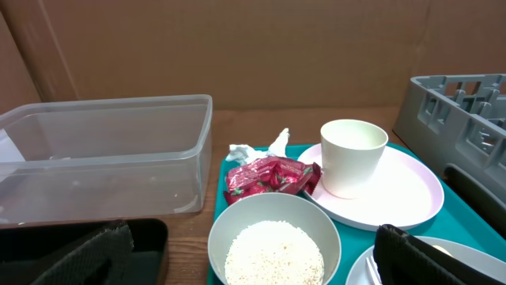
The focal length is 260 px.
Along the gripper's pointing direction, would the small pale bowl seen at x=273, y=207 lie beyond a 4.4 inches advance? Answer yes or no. yes
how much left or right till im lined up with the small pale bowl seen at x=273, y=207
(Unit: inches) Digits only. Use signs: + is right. 0.9
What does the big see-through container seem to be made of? Clear plastic
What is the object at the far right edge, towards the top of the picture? A grey plastic basket or crate
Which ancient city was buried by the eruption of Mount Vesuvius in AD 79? The Roman city of Pompeii was buried by that eruption.
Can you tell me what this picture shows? A tabletop holds a clear plastic bin, a bowl of small white grains, a shiny red packet, a white cup on a pale plate, and a grey basket, with dark gripper fingers at the bottom edge.
